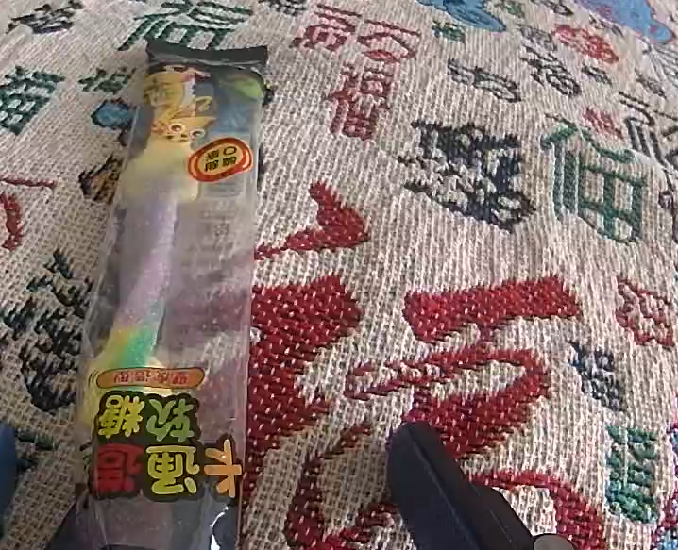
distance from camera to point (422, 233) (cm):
16.3
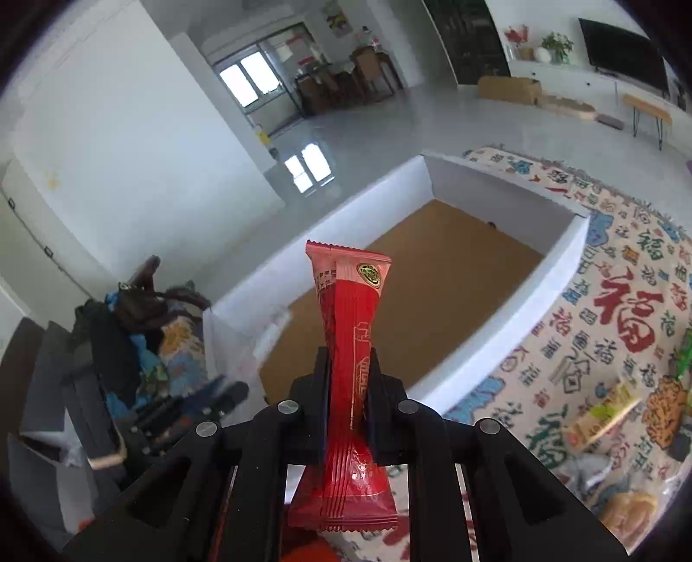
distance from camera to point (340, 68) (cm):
291.1
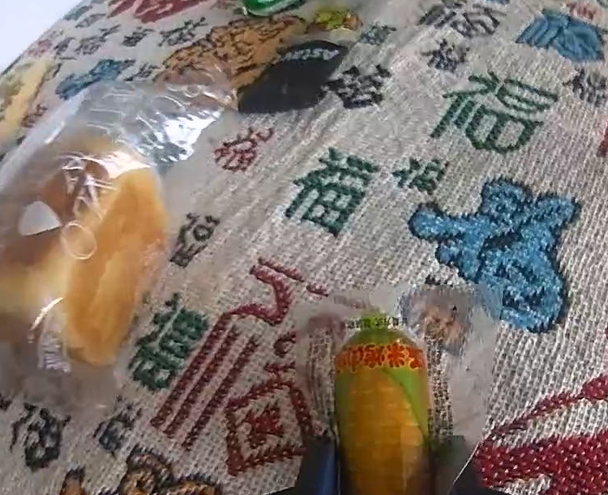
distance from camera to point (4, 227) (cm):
14.2
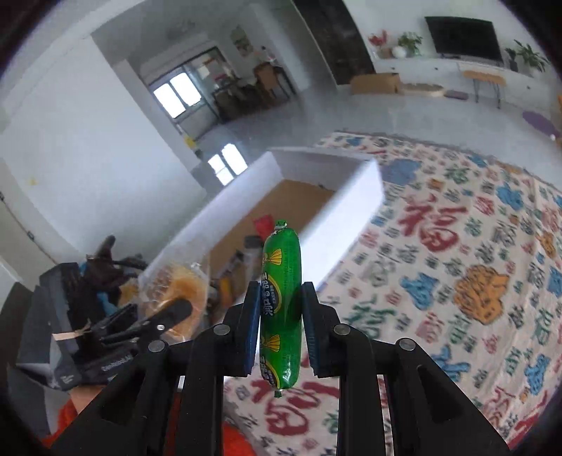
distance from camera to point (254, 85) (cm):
326.2
